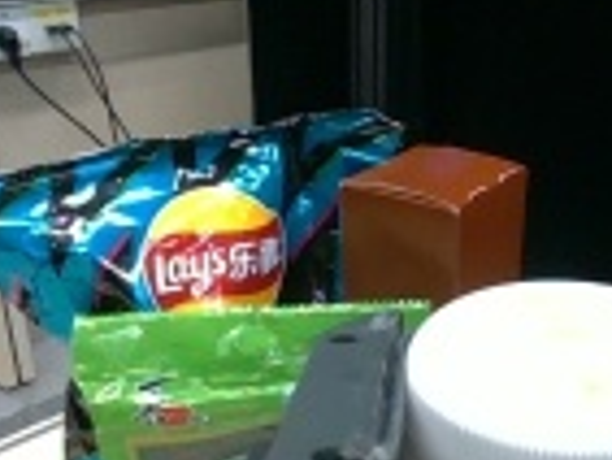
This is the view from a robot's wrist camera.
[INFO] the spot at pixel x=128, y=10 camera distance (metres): 1.735
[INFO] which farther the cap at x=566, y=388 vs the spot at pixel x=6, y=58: spot at pixel x=6, y=58
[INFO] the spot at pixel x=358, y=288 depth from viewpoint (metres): 0.348
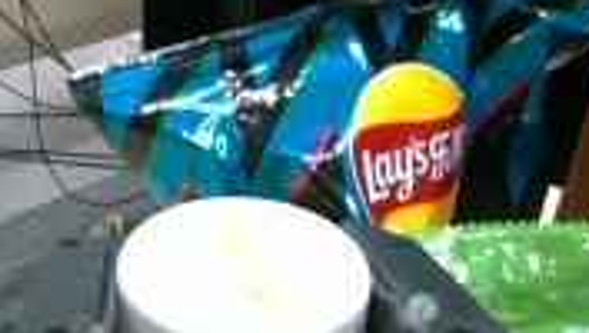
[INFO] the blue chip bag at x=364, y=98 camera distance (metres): 0.213
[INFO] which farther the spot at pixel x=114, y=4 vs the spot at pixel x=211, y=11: spot at pixel x=114, y=4
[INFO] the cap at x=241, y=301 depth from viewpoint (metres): 0.084
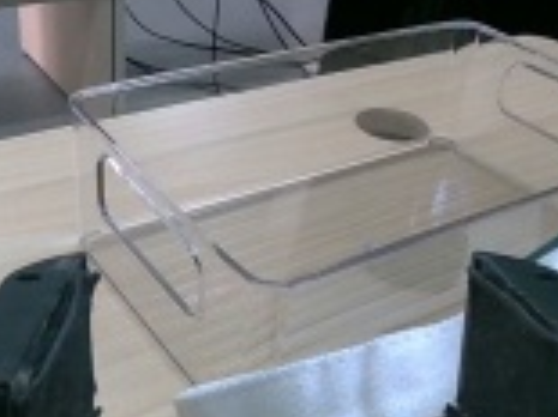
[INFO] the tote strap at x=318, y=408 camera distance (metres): 0.172
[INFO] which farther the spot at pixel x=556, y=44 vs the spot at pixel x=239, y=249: spot at pixel x=556, y=44
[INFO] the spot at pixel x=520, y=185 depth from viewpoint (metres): 0.480
